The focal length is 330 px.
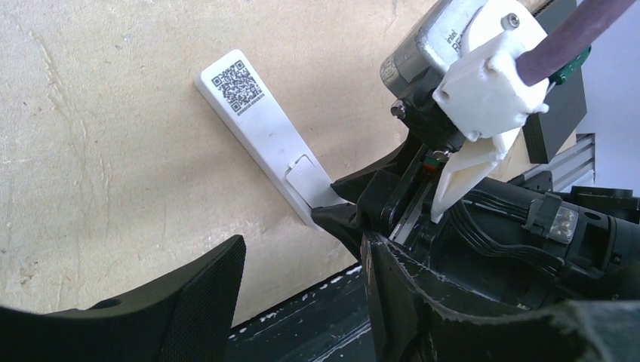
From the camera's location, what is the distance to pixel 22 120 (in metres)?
0.173

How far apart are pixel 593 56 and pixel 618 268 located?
0.648 metres

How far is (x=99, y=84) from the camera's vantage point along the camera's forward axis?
0.190m

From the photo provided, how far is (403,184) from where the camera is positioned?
0.452ft

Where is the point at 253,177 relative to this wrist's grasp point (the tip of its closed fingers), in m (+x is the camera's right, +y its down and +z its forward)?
(-0.047, -0.029, 0.101)

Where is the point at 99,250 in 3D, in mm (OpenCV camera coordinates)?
(-139, 41, 197)

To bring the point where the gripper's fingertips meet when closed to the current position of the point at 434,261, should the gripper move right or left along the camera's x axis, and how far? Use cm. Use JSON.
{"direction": "right", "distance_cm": 5.7}

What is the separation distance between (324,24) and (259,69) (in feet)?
0.243

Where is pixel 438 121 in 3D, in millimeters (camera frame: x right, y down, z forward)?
(36, -20, 103)

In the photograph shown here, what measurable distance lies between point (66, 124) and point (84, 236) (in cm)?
6.6

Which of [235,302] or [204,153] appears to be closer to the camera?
[235,302]

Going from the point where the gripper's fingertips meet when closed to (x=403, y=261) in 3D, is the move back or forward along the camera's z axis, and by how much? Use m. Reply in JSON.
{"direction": "back", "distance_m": 0.039}

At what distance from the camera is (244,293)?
254mm

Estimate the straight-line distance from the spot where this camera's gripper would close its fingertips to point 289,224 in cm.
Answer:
12.5

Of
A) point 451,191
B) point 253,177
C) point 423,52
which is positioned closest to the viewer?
point 423,52

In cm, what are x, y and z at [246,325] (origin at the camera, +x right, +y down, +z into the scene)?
(-6.2, 11.2, 25.6)

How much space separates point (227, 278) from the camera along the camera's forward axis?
0.121 meters

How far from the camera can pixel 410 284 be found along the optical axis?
0.292 feet

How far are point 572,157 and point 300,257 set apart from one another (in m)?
0.568

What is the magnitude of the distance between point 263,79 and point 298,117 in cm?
4.1

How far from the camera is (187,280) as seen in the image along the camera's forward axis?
9.1cm

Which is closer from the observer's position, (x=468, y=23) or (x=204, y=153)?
(x=468, y=23)

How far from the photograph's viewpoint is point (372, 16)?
0.985 ft

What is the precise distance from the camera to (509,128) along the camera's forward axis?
91 millimetres

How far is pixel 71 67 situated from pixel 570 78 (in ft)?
1.998

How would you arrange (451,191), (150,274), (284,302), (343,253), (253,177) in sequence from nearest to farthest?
(451,191) → (150,274) → (253,177) → (284,302) → (343,253)
